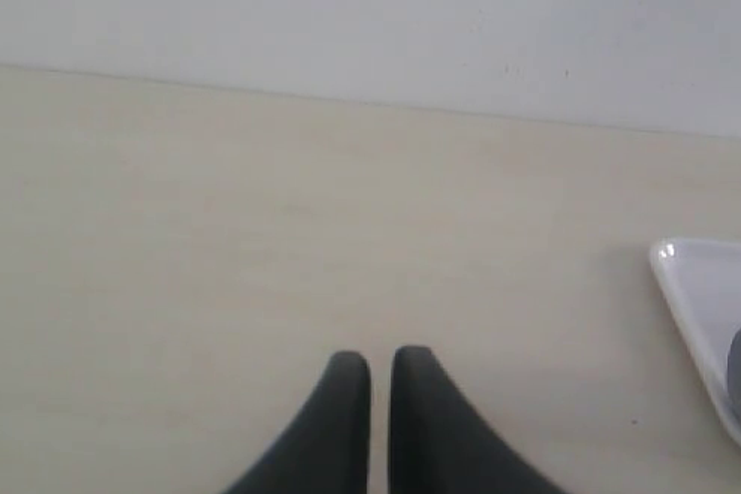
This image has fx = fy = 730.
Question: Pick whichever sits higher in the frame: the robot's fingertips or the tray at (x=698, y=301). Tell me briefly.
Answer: The tray at (x=698, y=301) is higher in the frame.

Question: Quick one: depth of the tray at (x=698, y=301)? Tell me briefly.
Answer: Roughly 0.457 m.

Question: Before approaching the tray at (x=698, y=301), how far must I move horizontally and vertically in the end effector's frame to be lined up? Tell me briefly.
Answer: It's 0.194 m to the right and 0.124 m down.

